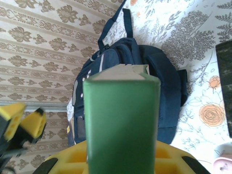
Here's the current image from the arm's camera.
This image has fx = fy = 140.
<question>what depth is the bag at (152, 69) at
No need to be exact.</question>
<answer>~27 centimeters</answer>
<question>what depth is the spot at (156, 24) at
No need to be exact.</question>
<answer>~36 centimeters</answer>
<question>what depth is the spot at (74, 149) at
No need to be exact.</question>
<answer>~7 centimeters</answer>
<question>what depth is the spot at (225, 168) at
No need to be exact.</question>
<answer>~21 centimeters</answer>
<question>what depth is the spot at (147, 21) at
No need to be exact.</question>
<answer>~39 centimeters</answer>
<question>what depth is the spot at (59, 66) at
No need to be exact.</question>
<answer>~70 centimeters</answer>
